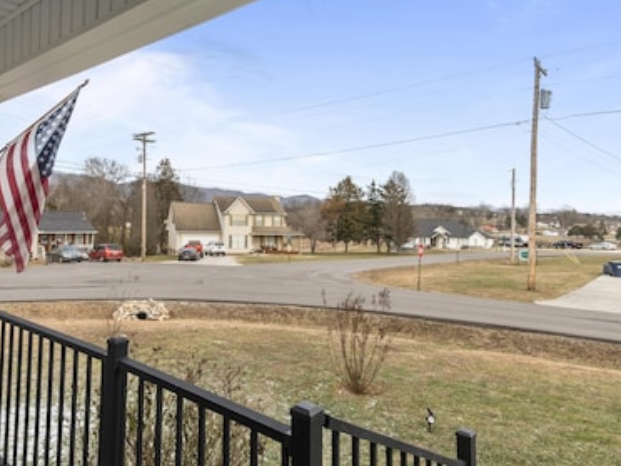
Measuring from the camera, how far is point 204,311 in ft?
34.5

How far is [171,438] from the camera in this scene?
265 centimetres

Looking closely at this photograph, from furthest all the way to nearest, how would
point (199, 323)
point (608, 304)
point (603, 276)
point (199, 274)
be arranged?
point (603, 276) > point (199, 274) > point (608, 304) > point (199, 323)

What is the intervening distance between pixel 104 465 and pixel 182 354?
5053mm

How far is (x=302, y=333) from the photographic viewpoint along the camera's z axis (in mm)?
8961

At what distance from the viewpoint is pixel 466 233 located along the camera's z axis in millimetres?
44396

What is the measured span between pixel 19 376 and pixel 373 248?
3531 centimetres

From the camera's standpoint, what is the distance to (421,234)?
3884cm

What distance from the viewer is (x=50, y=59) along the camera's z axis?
6.58ft

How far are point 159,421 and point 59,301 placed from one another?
10202 millimetres

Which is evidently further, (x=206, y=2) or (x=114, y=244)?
(x=114, y=244)

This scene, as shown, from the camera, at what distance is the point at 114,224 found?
77.8ft

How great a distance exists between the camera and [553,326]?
10272 mm

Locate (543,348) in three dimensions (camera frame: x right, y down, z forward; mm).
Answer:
(3977, 2004, 8901)

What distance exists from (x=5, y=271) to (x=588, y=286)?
66.6 feet

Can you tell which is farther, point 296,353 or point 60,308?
point 60,308

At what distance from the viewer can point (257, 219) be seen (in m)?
34.0

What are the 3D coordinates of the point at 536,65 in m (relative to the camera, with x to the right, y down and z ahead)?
(6.45, -4.94, 14.28)

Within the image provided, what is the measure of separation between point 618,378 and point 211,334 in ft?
20.2

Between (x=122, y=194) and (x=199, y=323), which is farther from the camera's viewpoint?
(x=122, y=194)

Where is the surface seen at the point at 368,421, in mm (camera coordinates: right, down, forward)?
(522, 1894, 4833)

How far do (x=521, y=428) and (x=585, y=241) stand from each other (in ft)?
133

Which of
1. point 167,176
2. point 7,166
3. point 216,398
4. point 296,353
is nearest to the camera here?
point 216,398
